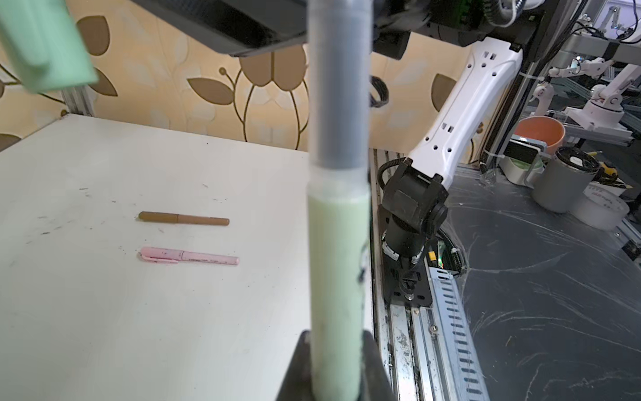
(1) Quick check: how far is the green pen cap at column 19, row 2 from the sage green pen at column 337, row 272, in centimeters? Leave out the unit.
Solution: 8
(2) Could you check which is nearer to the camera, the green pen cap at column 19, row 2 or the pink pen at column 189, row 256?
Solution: green pen cap
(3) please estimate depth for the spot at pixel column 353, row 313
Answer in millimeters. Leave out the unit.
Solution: 64
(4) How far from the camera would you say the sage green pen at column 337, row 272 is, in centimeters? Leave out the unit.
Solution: 6
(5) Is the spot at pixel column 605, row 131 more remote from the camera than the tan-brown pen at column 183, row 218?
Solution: Yes.
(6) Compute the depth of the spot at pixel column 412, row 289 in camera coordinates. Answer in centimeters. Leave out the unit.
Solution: 44
